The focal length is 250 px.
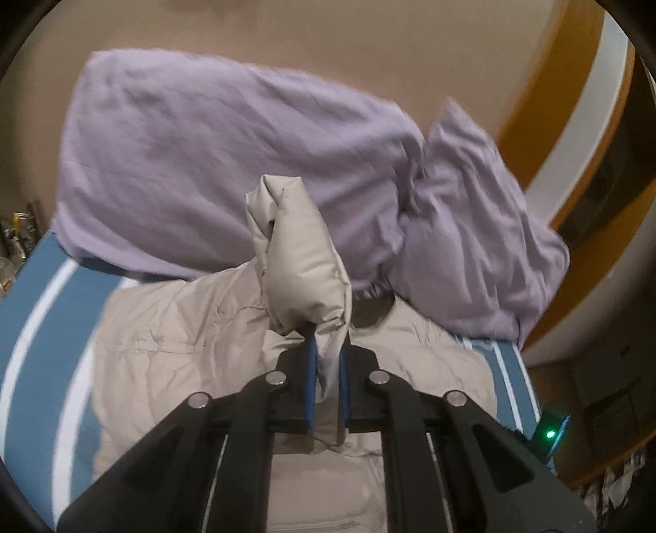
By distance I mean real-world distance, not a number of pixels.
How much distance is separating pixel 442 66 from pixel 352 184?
0.28 m

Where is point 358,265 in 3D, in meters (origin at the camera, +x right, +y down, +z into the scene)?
(0.054, -0.005, 0.420)

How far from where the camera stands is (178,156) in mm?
244

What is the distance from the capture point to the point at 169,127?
225 mm

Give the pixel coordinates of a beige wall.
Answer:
(328, 45)

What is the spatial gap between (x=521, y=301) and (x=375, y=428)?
24.15 inches

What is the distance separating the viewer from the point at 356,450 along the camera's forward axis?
0.23 metres

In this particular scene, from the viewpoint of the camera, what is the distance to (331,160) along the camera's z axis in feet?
0.96

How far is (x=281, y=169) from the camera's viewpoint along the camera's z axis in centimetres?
28.5

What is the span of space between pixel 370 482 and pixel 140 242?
42.3 centimetres

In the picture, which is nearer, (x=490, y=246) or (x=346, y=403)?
(x=346, y=403)

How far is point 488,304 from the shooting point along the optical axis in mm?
443

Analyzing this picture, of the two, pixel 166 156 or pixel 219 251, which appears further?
pixel 219 251

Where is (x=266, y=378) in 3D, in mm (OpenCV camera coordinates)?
(-20, 36, 76)

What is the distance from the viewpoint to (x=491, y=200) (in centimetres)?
35.6

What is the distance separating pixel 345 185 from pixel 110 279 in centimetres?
37.2

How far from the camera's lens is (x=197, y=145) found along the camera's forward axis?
24.4cm
